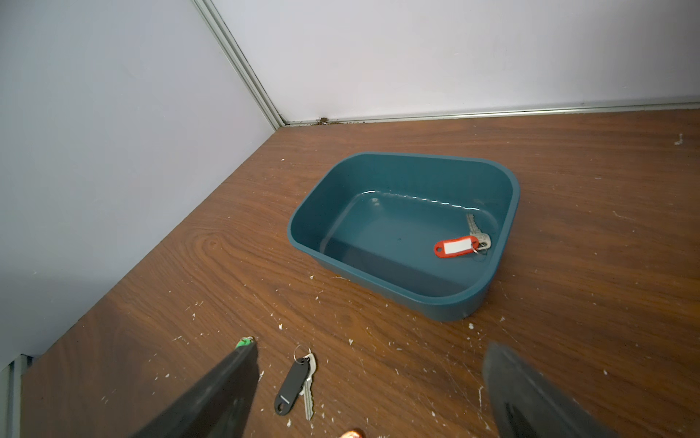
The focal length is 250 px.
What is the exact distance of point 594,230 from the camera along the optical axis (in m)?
0.246

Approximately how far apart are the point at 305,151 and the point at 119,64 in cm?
40.5

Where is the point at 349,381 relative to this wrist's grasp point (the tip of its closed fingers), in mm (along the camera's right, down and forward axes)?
(-11, 97, 145)

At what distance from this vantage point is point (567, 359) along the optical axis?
7.55 inches

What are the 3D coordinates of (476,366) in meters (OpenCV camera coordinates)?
(0.100, 0.117, 0.211)

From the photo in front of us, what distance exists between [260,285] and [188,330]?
12.4 cm

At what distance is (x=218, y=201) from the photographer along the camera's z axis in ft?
2.059

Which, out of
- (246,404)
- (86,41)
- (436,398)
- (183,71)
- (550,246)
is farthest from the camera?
(183,71)

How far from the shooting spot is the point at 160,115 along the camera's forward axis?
1.882 feet

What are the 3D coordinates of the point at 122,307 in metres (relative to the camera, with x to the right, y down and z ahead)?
(-0.462, 0.159, 0.476)

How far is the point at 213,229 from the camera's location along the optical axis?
542 millimetres

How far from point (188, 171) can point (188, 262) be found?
25.8 cm

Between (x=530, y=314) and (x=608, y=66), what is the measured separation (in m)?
0.331

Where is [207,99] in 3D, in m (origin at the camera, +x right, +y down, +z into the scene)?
(-0.402, -0.294, 0.645)

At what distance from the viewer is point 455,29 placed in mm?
382

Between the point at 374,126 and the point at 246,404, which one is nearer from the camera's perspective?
the point at 246,404

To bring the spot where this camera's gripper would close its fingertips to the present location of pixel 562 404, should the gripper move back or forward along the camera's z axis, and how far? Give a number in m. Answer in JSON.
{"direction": "back", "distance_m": 0.035}

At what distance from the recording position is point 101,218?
0.516 meters

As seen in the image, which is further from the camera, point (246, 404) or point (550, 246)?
point (550, 246)

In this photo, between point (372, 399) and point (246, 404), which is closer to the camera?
point (246, 404)

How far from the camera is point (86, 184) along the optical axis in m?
0.495

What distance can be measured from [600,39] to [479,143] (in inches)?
6.77

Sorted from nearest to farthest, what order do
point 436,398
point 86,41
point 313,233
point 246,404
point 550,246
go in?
point 246,404 → point 436,398 → point 550,246 → point 313,233 → point 86,41

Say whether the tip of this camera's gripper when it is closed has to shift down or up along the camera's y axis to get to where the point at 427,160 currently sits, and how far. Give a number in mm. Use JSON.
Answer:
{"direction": "up", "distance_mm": 119}

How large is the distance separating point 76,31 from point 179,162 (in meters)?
0.259

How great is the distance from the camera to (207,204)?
0.638m

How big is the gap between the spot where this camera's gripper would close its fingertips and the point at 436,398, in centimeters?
15.7
